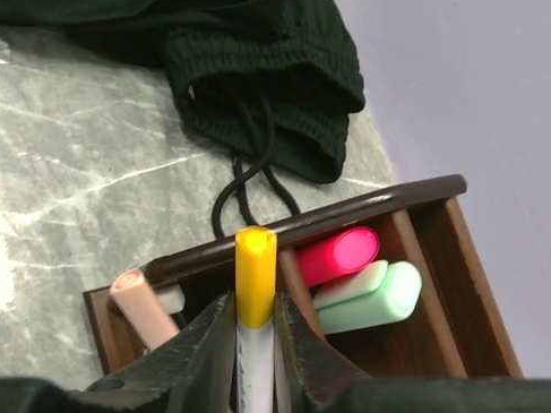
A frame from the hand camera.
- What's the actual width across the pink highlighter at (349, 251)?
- Around 1.5 cm across.
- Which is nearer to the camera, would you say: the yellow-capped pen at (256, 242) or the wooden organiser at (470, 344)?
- Going with the yellow-capped pen.
